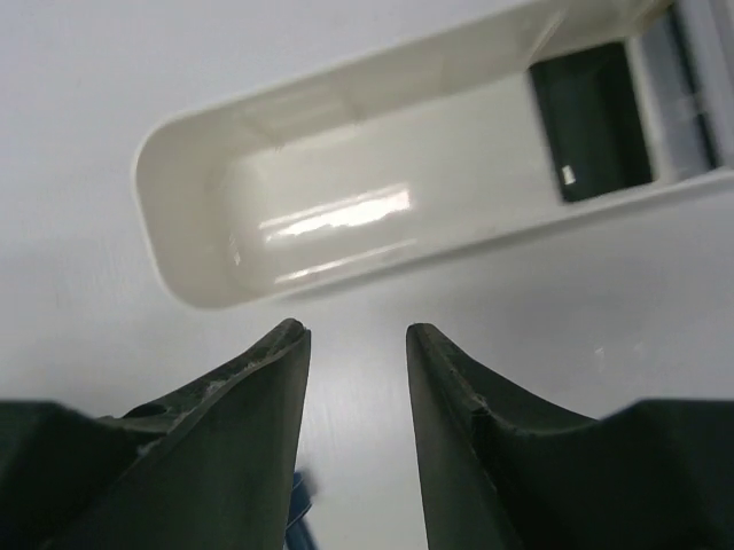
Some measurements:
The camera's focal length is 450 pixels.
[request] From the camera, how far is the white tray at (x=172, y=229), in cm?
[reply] 27.7cm
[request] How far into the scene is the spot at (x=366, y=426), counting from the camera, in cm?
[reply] 30.3cm
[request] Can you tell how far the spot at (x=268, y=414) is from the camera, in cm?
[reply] 9.1cm
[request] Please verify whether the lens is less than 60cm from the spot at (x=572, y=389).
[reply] Yes
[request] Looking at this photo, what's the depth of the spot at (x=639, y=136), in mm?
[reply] 266mm
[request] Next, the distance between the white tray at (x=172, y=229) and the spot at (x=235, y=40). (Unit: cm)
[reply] 13.3cm
